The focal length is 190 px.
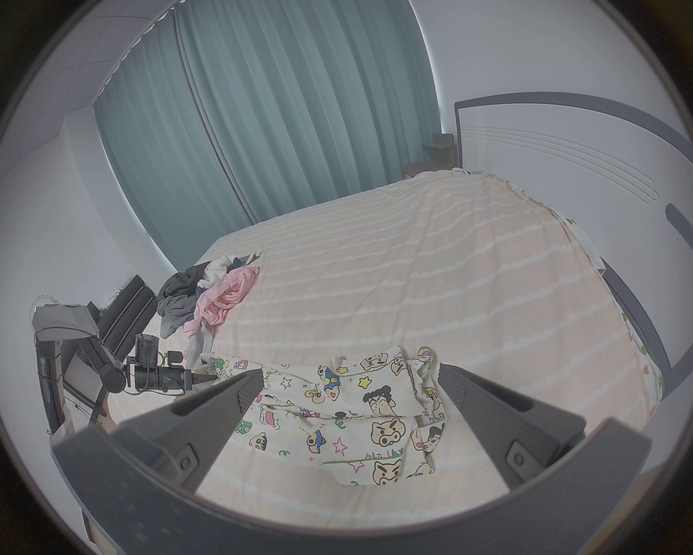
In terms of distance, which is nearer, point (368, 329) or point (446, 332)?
point (446, 332)

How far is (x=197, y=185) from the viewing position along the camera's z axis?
1.35 meters

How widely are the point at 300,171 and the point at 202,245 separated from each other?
1.44m

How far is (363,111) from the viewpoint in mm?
1052

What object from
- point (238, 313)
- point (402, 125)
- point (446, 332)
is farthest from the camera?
point (402, 125)

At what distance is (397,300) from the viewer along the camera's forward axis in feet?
1.40

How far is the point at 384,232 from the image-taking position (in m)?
0.69

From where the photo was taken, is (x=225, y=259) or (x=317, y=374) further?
(x=225, y=259)

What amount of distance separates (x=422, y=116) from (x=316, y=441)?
1827mm

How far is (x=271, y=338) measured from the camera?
17.78 inches

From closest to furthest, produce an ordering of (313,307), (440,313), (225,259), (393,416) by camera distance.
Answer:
1. (393,416)
2. (440,313)
3. (313,307)
4. (225,259)

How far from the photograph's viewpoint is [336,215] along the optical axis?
0.97 meters

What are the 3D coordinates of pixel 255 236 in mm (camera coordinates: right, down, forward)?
(-587, -266, 1124)

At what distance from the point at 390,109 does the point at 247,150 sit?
1154 millimetres

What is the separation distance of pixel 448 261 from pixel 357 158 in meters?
1.23

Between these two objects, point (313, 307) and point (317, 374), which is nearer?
point (317, 374)

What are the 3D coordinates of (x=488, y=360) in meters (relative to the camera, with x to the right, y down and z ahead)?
(0.244, 0.141, 0.258)

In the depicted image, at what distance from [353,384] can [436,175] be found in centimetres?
121.2

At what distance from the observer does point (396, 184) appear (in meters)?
1.05

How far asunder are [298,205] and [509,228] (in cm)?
151.9

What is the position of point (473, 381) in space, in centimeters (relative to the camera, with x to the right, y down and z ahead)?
(5.5, 4.5, 6.5)

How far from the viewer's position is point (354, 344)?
1.247 feet

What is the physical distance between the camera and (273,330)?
47.1 cm
